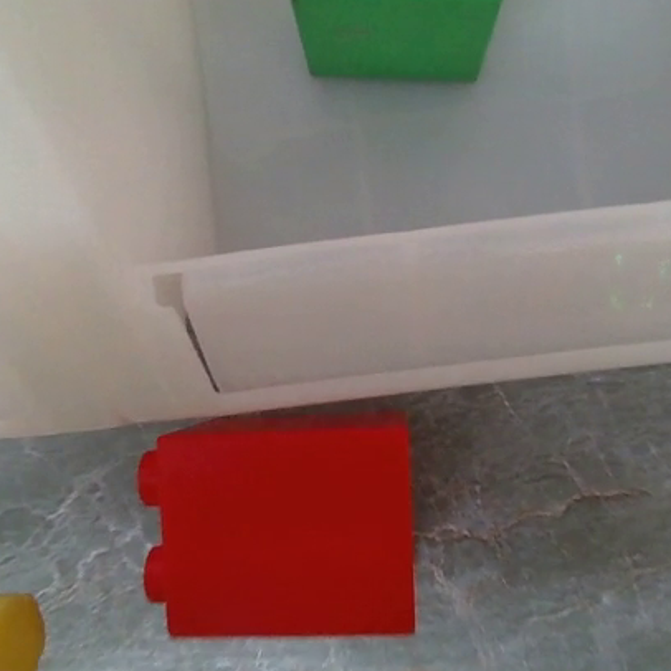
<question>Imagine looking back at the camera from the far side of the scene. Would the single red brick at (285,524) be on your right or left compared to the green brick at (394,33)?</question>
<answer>right</answer>
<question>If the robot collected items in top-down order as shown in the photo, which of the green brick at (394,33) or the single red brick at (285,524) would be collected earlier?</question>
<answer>the green brick</answer>
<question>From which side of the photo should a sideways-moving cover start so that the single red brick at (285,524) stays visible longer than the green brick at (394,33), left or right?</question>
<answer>right</answer>
